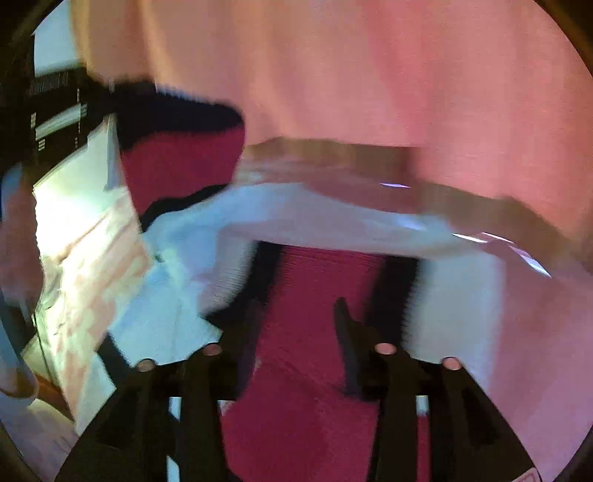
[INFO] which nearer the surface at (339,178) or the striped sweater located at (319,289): striped sweater located at (319,289)
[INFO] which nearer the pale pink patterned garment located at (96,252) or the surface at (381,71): surface at (381,71)
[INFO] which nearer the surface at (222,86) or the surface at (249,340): surface at (249,340)
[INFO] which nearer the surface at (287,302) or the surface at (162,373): surface at (162,373)
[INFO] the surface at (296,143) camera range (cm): 37.2
